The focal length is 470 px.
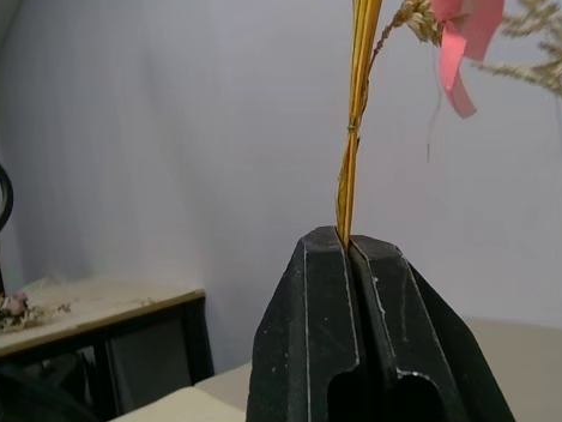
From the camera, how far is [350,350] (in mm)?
61

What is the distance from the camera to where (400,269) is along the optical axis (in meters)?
0.075

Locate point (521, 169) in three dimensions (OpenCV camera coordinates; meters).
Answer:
(0.339, -0.058, 0.646)

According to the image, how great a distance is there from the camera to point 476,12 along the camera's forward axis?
4.67 inches

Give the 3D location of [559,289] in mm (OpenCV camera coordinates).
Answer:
(388, 110, 639)

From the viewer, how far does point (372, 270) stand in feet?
0.243

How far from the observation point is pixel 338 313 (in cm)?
6.6

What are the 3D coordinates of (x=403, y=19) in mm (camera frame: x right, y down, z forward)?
(27, -43, 103)

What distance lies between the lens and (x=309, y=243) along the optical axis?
83mm

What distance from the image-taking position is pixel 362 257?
79mm

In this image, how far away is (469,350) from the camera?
0.064 metres

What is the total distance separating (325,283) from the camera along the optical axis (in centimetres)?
7.1

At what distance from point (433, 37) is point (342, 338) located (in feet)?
0.230
